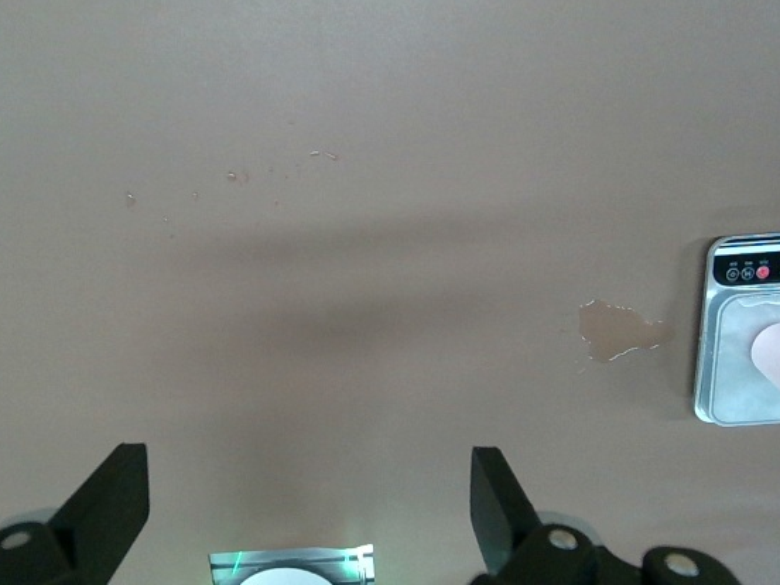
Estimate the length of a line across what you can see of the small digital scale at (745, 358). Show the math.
True size ≈ 19.6 cm
Edge pixels: (743, 236), (743, 424)
Size in the image = 424 - 236 = 188 px
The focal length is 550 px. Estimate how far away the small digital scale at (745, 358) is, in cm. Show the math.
Depth = focal length · true size / size in the image = 550 · 19.6 / 188 = 57.3 cm
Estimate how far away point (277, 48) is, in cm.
49.3
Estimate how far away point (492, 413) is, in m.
0.59
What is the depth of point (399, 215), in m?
0.53
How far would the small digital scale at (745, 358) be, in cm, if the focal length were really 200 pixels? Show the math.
Depth = focal length · true size / size in the image = 200 · 19.6 / 188 = 20.9 cm
